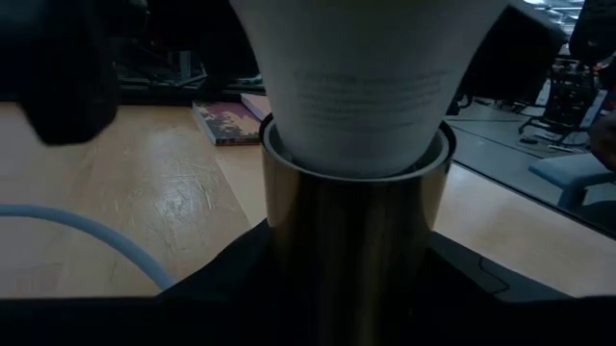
- distance camera the surface at (322,284)
Tell me briefly.
- Around 7.2 cm.
- So how far away from us is the surface at (304,44) in this picture? Tell me briefly.
- Approximately 4.8 cm.
- Please report the distance between the lens and the surface at (285,179). Tell me briefly.
- Roughly 6.3 cm from the viewpoint.
